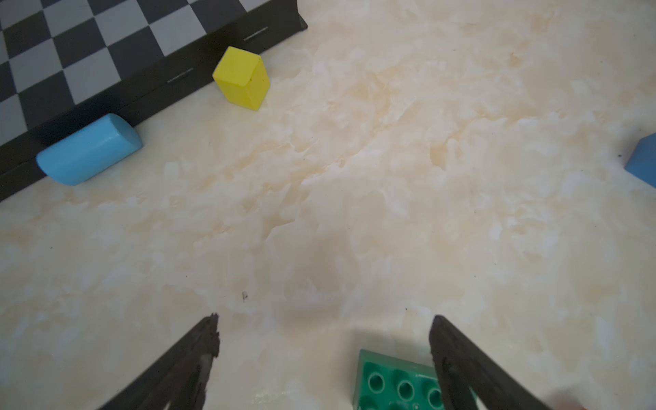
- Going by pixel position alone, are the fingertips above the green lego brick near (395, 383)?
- Yes
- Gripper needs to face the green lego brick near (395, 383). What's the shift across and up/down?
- 3.8 cm right, then 5.2 cm down
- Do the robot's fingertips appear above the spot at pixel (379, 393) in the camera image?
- Yes
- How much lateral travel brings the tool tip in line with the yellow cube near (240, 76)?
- 6.4 cm left
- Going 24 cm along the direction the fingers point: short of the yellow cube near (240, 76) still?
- No
